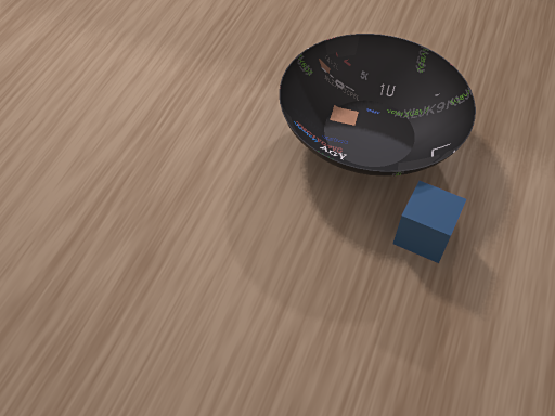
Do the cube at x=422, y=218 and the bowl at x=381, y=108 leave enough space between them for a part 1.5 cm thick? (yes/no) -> no
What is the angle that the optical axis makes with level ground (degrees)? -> 53°
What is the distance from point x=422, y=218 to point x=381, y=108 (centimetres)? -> 17.8 cm
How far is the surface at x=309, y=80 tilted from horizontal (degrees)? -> 46°
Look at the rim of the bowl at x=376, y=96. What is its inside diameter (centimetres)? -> 18.9 cm
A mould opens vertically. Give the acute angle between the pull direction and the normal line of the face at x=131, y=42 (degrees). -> 0°
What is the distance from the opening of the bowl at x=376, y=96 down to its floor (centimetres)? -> 5.1 cm
